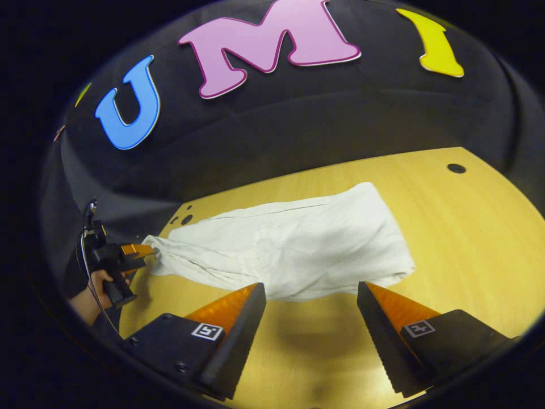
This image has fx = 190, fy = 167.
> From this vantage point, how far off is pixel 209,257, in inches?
14.0 inches
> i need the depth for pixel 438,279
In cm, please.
14.9 centimetres
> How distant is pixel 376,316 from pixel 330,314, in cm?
14.7 centimetres
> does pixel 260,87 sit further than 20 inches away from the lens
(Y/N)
N
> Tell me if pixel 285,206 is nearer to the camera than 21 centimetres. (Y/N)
N
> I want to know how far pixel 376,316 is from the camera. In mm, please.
80 millimetres
